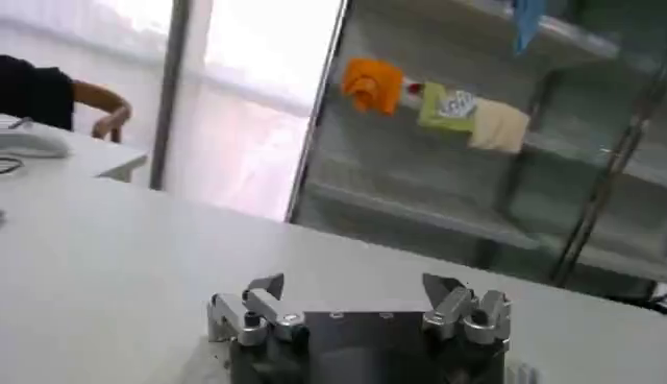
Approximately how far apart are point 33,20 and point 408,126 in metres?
1.74

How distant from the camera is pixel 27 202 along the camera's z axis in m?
0.45

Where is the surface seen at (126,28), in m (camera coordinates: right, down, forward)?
(-0.954, -0.767, 1.562)

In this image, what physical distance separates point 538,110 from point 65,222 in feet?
5.50

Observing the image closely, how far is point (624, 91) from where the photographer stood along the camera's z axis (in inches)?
43.87

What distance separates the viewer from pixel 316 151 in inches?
58.94

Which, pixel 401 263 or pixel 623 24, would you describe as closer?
pixel 401 263

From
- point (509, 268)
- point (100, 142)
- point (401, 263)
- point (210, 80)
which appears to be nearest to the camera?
point (401, 263)

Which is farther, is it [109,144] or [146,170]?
[146,170]

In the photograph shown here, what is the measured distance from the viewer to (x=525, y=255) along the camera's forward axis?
54.46 inches

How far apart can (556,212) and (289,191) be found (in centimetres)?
125.4

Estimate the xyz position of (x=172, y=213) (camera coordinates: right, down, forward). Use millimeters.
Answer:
(-252, 27, 534)

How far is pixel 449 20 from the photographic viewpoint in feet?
4.20

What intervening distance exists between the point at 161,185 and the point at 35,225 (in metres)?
1.46

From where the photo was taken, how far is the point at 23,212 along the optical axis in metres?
0.42

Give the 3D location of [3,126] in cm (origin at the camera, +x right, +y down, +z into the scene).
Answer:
(-63.8, -13.3, 65.9)

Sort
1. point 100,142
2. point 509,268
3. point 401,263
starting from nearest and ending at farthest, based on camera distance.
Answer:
point 401,263
point 100,142
point 509,268

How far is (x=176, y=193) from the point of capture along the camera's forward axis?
1773mm

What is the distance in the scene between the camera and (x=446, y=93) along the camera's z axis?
111.3 centimetres

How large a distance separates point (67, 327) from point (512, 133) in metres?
1.24

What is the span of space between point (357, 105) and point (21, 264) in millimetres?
924

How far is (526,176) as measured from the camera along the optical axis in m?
1.49

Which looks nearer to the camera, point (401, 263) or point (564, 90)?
point (401, 263)
